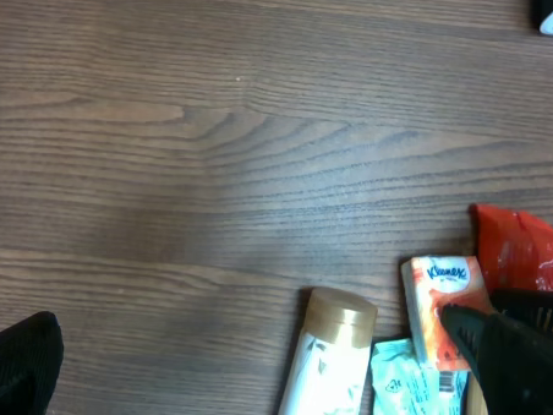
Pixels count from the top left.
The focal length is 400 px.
<question>Suppose the lens faces north horizontally: is the orange carton at (x=443, y=279) more to the west or east of the image centre?
A. east
B. west</question>
<answer>A</answer>
<question>In a right-to-left scan of the image, is the orange carton at (x=443, y=279) met before or after the midpoint?
A. after
B. before</question>
<answer>B</answer>
